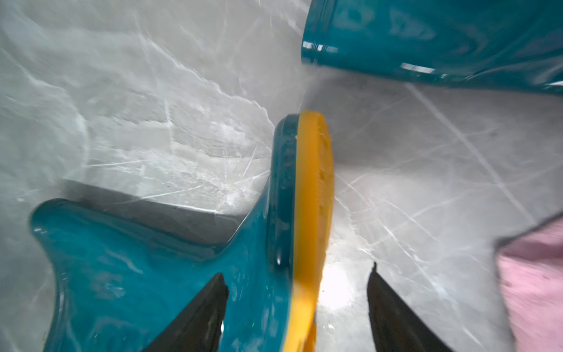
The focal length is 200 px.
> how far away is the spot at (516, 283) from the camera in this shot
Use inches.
Around 6.0 in.
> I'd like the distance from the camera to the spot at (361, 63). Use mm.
Around 149 mm.
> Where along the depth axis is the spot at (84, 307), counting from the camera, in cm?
Around 18.9 cm.
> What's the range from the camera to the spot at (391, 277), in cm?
Around 17.8 cm.
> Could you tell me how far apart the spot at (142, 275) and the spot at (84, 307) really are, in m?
Around 0.075 m.
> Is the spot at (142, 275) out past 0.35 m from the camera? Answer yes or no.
No.
